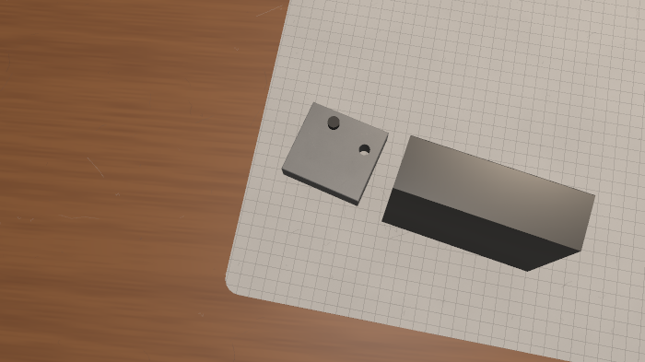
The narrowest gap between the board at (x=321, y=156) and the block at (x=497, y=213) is 20mm.
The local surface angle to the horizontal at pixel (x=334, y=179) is 0°.
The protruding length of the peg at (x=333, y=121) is 6mm.
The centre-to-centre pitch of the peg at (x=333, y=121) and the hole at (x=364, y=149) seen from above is 33mm.
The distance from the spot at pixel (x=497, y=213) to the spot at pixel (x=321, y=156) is 163mm.
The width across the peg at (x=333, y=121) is 10mm.
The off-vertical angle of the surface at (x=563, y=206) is 90°.
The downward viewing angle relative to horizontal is 76°.
